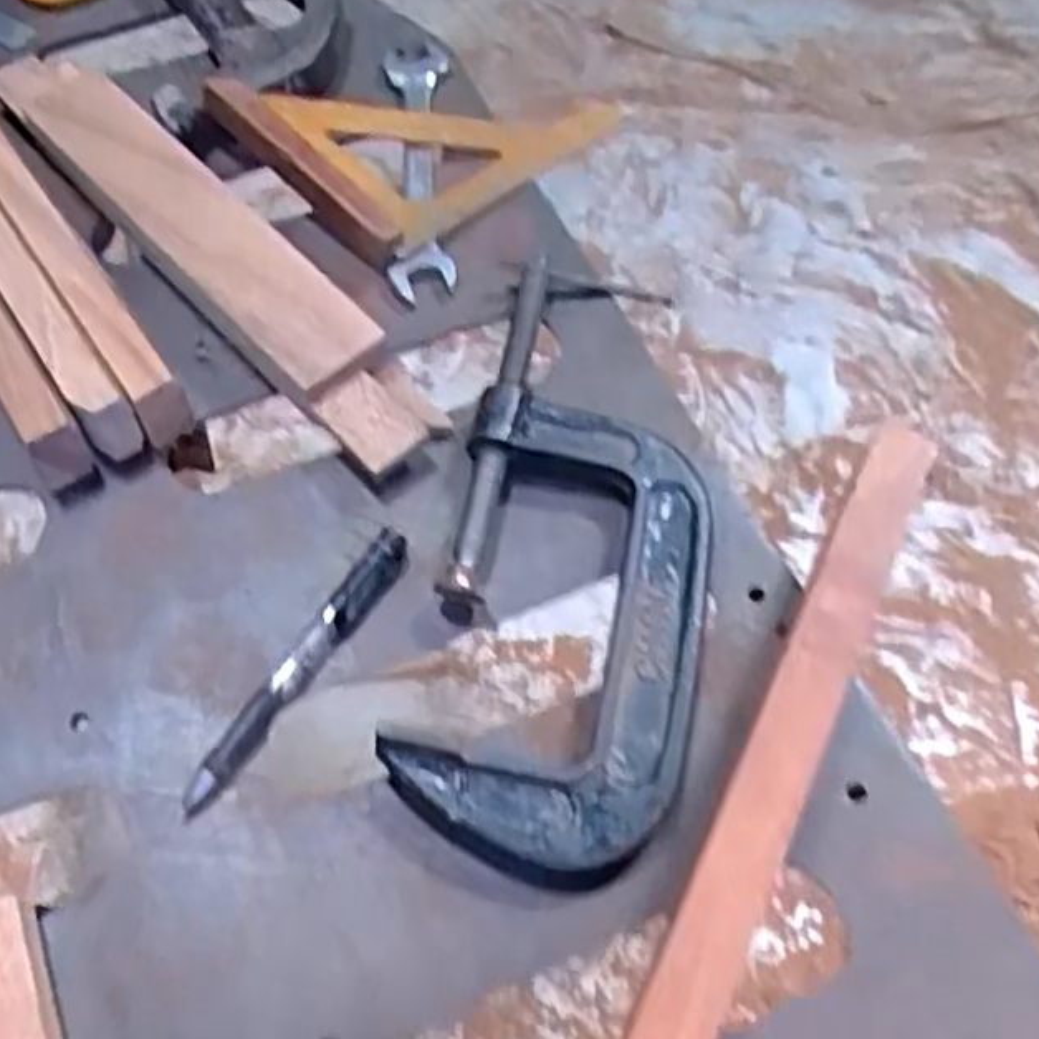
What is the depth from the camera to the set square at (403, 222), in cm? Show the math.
Opposite edges: (204, 99), (617, 126)
True size parallel to the image plane: about 21.4 cm
Apparent size = sqrt((617 - 204)^2 + (126 - 99)^2) = 414 px
Focal length: about 1090 px
Depth = focal length * true size / apparent size = 1090 * 21.4 / 414 = 56.3 cm
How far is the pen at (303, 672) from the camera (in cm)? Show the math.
Opposite edges: (403, 535), (184, 819)
True size parallel to the image plane: about 14.3 cm
Apparent size = sqrt((403 - 184)^2 + (819 - 535)^2) = 359 px
Depth = focal length * true size / apparent size = 1090 * 14.3 / 359 = 43.4 cm
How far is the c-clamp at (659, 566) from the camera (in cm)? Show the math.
Opposite edges: (618, 289), (448, 840)
True size parallel to the image plane: about 23.2 cm
Apparent size = sqrt((618 - 448)^2 + (840 - 289)^2) = 577 px
Depth = focal length * true size / apparent size = 1090 * 23.2 / 577 = 43.8 cm
